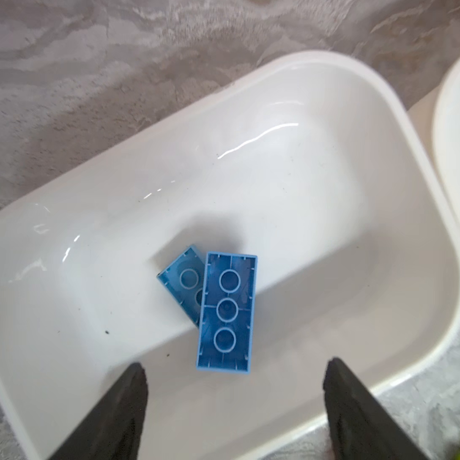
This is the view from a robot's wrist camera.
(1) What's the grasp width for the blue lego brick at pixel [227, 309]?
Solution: about 1.2 inches
